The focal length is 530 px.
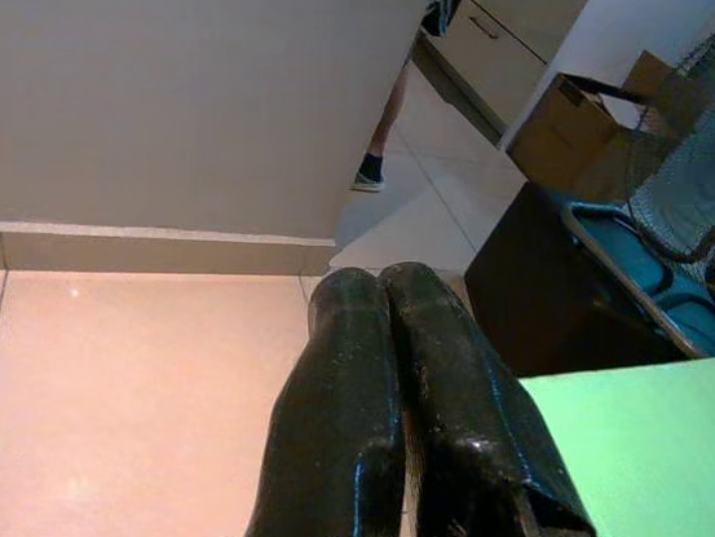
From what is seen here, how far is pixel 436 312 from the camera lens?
79 mm

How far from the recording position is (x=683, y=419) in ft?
1.157

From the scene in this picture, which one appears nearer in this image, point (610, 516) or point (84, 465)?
point (610, 516)

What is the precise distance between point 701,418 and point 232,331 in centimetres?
75.4

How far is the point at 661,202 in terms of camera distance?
3.049 ft

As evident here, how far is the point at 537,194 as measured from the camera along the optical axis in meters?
1.078

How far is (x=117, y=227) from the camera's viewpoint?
91.9 centimetres

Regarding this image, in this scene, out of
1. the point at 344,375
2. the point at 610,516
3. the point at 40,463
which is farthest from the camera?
the point at 40,463

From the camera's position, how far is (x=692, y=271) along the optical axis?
96.4 cm

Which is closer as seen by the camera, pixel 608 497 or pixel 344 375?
pixel 344 375

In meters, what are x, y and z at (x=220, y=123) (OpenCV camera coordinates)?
(-0.218, -0.230, 0.829)

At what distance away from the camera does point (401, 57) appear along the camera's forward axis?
84.2 centimetres

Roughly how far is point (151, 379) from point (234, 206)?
33.2 centimetres

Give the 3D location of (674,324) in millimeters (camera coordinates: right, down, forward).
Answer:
(498, 87, 844)

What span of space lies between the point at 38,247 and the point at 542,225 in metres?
0.920

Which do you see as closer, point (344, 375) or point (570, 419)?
point (344, 375)

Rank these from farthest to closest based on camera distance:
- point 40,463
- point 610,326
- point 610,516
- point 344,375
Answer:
point 610,326
point 40,463
point 610,516
point 344,375

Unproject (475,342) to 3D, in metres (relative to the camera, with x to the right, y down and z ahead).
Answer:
(0.016, 0.010, 0.072)

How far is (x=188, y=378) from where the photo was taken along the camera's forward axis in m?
0.873

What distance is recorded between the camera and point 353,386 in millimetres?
62

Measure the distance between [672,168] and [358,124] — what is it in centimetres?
52.8

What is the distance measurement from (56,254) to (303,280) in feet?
1.514

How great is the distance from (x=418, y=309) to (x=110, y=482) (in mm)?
806
